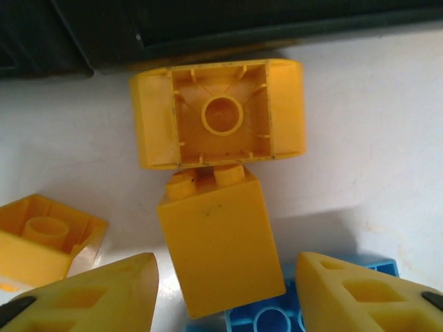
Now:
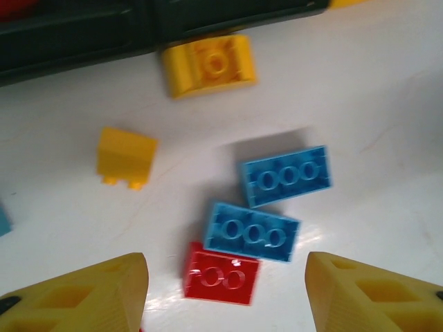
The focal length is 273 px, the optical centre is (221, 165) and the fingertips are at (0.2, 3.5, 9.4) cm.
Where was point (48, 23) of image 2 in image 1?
out of view
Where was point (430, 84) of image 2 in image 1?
out of view
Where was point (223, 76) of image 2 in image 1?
[234, 142]
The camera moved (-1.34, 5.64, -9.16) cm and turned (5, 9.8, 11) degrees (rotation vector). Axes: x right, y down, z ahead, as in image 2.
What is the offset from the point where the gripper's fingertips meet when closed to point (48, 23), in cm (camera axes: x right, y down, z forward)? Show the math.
Same point in image 1: out of view, so can't triangulate
Depth by eye ≈ 13.2 cm
Right of the camera ≈ -8.5 cm
Down from the camera ≈ -7.0 cm
From the fingertips = (right, down, depth) - fingertips = (-8.5, -7.0, 13.2) - (0.2, 3.5, 9.4) = (-8.7, -10.5, 3.8) cm
Would closing now pinch that exact spot? no
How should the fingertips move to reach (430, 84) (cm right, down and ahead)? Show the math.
Same point in image 1: out of view, so can't triangulate
Depth by eye ≈ 24.8 cm
Right of the camera ≈ 19.2 cm
Down from the camera ≈ -7.5 cm
From the fingertips = (right, down, depth) - fingertips = (19.2, -7.5, 24.8) - (0.2, 3.5, 9.4) = (19.0, -11.0, 15.4) cm
Would closing now pinch that exact spot? no
